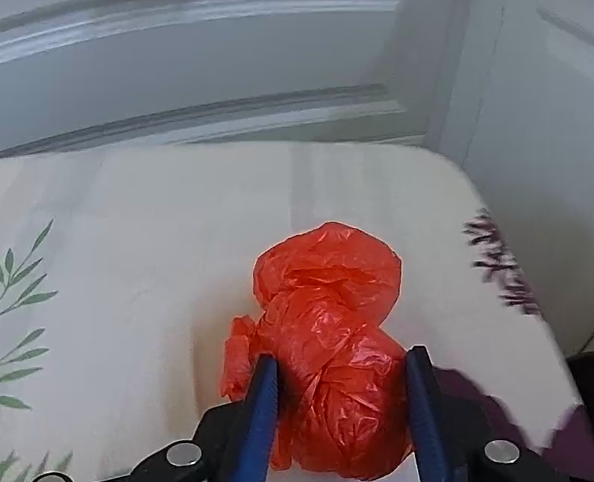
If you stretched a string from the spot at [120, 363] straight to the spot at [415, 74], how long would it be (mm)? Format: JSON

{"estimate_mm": 600}

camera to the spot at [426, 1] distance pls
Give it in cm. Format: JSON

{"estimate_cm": 54.6}

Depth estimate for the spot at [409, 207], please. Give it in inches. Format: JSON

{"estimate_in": 9.4}

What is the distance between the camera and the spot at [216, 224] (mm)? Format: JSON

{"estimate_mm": 225}

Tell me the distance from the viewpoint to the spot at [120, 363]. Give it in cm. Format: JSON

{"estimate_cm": 16.4}

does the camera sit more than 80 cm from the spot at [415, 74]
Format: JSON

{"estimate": false}

